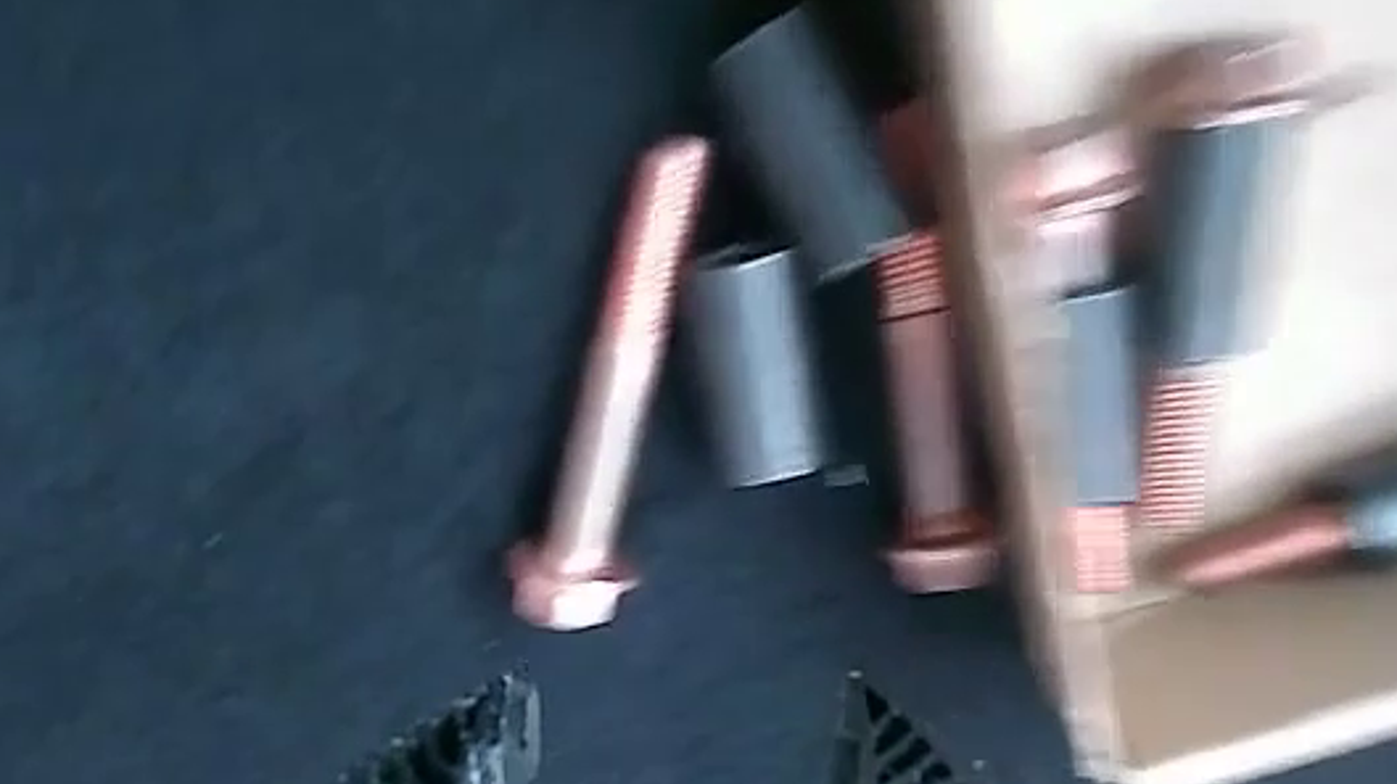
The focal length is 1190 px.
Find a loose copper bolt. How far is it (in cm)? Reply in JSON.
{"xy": [613, 389], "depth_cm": 19.6}
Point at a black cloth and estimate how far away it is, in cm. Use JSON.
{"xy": [88, 310], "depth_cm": 19.4}
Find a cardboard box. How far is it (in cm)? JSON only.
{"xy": [1274, 682], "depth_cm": 19.4}
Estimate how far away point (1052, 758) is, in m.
0.233
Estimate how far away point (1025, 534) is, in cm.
19.2
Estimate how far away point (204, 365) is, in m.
0.198
